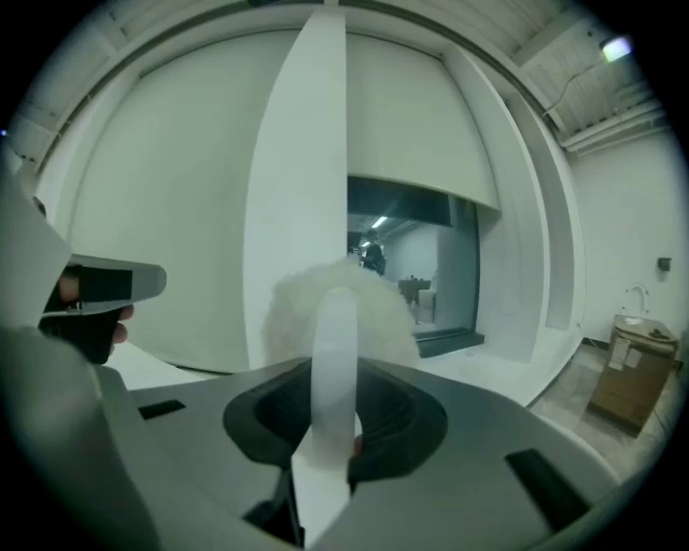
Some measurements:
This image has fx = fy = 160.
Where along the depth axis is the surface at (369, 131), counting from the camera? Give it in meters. 0.485 m.
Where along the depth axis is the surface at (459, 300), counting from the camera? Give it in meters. 0.925 m.
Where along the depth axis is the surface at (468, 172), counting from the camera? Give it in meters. 0.581 m.
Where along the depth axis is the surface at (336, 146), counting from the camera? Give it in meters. 0.319 m.
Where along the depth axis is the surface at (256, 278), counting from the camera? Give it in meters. 0.304 m.
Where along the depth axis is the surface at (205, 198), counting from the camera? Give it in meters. 0.411 m.
